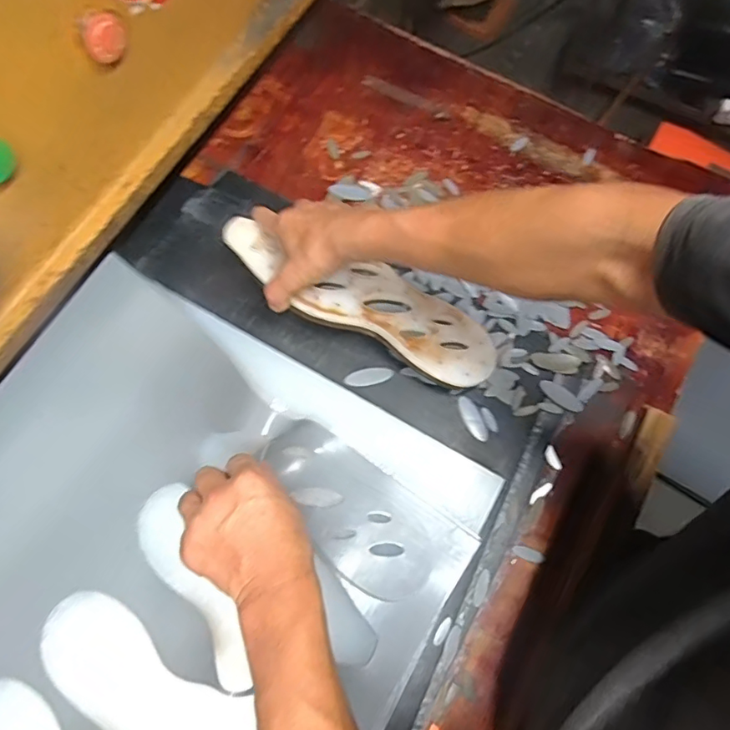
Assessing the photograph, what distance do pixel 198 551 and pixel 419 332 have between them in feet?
1.042

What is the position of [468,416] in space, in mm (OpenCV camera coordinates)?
(116, 58, 586)

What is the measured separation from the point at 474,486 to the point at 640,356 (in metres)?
0.261

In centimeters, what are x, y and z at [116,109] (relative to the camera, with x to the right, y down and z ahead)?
(-25.0, -25.6, 52.4)

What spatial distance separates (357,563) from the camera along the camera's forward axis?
51.2 cm

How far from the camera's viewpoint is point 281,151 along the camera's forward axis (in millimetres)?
697

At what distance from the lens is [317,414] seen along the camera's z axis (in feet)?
1.821

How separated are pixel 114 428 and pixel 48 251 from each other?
0.202 metres

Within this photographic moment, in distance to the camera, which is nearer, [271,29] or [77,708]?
[77,708]

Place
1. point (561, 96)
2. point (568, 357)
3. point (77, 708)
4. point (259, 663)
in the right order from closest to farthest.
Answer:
point (259, 663) < point (77, 708) < point (568, 357) < point (561, 96)

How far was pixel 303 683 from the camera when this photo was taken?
316 mm

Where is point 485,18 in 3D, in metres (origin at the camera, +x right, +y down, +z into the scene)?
(0.459, -1.316, 1.981)

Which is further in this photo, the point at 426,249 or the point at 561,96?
the point at 561,96

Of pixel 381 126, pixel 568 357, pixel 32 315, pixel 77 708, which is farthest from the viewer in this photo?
pixel 381 126

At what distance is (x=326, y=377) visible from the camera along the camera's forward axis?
22.33 inches

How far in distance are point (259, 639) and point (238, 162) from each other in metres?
0.571

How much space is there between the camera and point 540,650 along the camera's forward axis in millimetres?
520

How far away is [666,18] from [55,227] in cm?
195.3

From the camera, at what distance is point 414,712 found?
49.3cm

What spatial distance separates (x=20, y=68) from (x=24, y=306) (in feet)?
0.700

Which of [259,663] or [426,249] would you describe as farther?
[426,249]

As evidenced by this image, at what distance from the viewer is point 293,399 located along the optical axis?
55.8 centimetres

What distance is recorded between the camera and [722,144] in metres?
1.694
